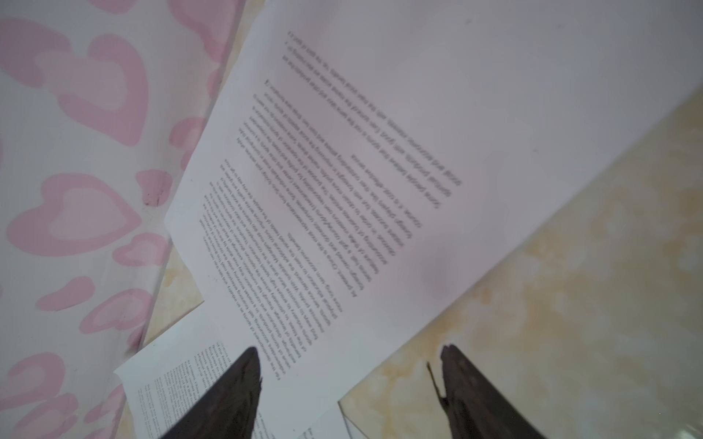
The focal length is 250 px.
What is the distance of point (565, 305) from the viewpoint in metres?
0.099

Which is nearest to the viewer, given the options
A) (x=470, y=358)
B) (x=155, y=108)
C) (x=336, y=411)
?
(x=470, y=358)

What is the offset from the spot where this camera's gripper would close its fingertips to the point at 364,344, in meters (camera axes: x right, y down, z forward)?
(0.009, 0.016, 0.046)

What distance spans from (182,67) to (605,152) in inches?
10.31

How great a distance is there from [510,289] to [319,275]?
10.1 cm

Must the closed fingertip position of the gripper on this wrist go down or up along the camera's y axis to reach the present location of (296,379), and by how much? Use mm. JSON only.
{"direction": "down", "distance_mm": 50}

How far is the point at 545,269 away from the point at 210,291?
22.7cm

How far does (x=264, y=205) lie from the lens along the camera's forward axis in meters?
0.175

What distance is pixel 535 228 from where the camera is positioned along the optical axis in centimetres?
10.3

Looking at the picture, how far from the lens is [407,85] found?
0.126 metres

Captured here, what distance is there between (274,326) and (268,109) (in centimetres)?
14.3

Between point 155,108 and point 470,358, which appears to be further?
point 155,108

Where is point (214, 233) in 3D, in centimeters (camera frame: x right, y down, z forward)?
(-11.2, 1.0, 20.3)

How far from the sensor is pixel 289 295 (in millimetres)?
166

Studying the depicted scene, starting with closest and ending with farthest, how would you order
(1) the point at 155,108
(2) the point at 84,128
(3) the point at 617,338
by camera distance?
1. (3) the point at 617,338
2. (2) the point at 84,128
3. (1) the point at 155,108

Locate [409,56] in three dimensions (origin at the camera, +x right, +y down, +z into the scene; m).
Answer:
(0.031, -0.078, 0.125)

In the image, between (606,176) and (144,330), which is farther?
(144,330)

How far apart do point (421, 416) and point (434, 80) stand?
15.9 cm

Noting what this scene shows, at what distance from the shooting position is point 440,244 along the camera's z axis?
0.120 metres

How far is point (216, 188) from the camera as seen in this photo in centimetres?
20.1

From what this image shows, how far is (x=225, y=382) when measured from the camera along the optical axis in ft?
0.244

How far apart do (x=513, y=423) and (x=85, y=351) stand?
15.32 inches

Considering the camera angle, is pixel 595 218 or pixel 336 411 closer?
pixel 595 218

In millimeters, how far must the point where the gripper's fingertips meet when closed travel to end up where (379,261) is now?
53

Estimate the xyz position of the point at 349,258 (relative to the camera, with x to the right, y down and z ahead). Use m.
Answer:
(0.000, 0.021, 0.144)

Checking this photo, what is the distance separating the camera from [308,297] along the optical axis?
0.521 ft

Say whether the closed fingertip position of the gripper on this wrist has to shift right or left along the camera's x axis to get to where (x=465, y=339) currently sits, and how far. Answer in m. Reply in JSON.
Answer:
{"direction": "right", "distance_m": 0.056}
